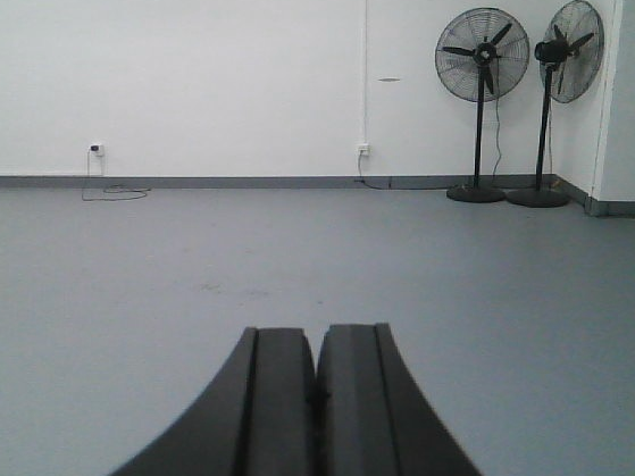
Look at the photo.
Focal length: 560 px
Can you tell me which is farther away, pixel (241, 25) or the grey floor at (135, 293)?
pixel (241, 25)
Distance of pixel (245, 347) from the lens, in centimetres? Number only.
12.6
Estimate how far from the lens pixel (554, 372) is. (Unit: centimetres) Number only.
182.1
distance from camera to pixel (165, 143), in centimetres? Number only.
419.7
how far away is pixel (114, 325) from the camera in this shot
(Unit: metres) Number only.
2.180
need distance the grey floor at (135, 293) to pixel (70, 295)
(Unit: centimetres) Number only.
27.5
